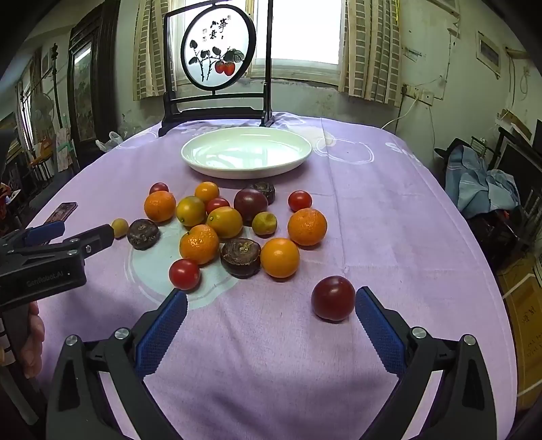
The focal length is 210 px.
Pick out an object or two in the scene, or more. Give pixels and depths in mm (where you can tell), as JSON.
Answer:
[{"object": "white plate", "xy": [298, 159]}, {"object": "red tomato", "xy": [184, 274], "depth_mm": 175}, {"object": "dark red plum", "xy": [332, 298], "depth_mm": 154}]

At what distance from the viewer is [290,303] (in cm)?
18.1

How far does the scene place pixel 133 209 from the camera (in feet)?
0.913

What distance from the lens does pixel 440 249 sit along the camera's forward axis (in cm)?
22.4

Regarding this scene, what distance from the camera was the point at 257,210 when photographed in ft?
0.798

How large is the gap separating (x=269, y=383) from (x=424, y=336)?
0.388 feet

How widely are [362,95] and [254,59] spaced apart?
65.9 centimetres

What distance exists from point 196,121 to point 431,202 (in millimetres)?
733

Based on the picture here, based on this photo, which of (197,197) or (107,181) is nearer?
(197,197)

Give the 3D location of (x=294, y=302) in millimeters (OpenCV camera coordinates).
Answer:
(20, 65, 181)

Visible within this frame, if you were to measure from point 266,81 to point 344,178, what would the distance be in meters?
0.379

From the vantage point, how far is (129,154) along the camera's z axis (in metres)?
0.439

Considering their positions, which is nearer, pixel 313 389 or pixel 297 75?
pixel 313 389

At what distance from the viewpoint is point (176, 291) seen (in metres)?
0.100

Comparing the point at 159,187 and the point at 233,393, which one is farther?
the point at 159,187

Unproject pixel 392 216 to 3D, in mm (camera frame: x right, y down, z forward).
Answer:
(177, -21, 273)

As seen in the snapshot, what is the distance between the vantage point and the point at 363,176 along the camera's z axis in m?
0.357

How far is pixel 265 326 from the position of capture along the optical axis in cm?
16.4
